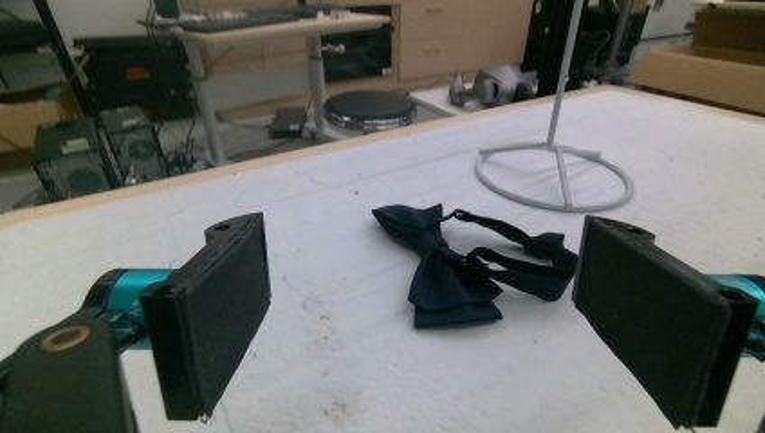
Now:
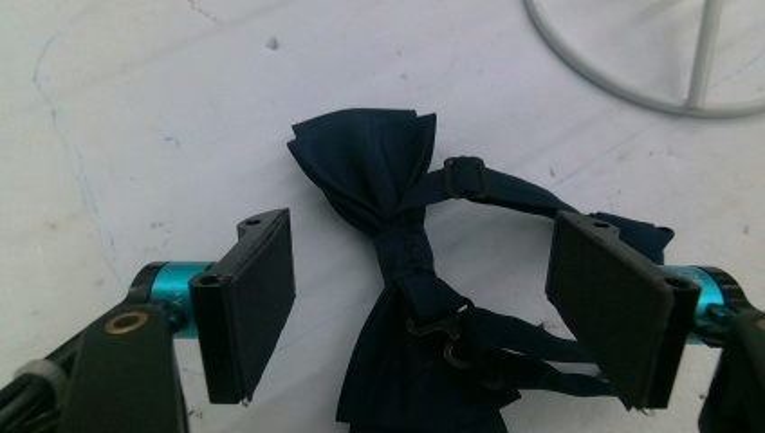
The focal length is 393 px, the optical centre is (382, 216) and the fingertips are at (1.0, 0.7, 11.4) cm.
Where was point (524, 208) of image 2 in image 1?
[498, 229]
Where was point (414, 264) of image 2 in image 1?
[439, 243]
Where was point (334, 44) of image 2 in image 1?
[387, 192]
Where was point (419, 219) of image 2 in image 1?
[438, 227]
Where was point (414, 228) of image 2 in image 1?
[437, 230]
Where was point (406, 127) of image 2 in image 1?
[428, 206]
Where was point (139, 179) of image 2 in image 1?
[290, 235]
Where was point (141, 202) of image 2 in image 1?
[291, 242]
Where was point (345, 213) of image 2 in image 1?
[402, 235]
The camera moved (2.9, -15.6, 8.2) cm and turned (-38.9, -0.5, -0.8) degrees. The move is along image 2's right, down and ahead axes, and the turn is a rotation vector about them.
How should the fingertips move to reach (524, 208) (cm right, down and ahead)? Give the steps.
In image 1: (498, 229)
Lens distortion: small
Corrected for the turn = (498, 229) rotated by (38.9, 0.5, 0.8) degrees = (533, -78)
Shift in y = -78 - 208 = -286 px
Pixels from centre = -78 - 216 = -294 px
Depth = (focal length · move down - pixels from centre · move ahead) / shift = (393 · (-15.6) - (-294) · 8.2) / (-286) = (-6130.8 - (-2410.8)) / (-286) = -3720 / (-286) = 13.0 cm
Right of the camera = (x - centre x) · depth / focal length = (524 - 382) · 13.0 / 393 = 4.7 cm
Down from the camera = (y - centre y) · depth / focal length = (208 - 216) · 13.0 / 393 = -0.3 cm
Offset = (right, down, depth) - fingertips = (4.7, -0.3, 13.0) - (1.0, 0.7, 11.4) = (3.7, -1.0, 1.6) cm
Between the fingers? no
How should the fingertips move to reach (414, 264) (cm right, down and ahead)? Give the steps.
In image 1: (439, 243)
Lens distortion: small
Corrected for the turn = (439, 243) rotated by (38.9, 0.5, 0.8) degrees = (457, -58)
Shift in y = -58 - 264 = -322 px
Pixels from centre = -58 - 216 = -274 px
Depth = (focal length · move down - pixels from centre · move ahead) / shift = (393 · (-15.6) - (-274) · 8.2) / (-322) = (-6130.8 - (-2246.8)) / (-322) = -3884 / (-322) = 12.1 cm
Right of the camera = (x - centre x) · depth / focal length = (414 - 382) · 12.1 / 393 = 1.0 cm
Down from the camera = (y - centre y) · depth / focal length = (264 - 216) · 12.1 / 393 = 1.5 cm
Offset = (right, down, depth) - fingertips = (1.0, 1.5, 12.1) - (1.0, 0.7, 11.4) = (0.0, 0.8, 0.7) cm
Between the fingers? yes
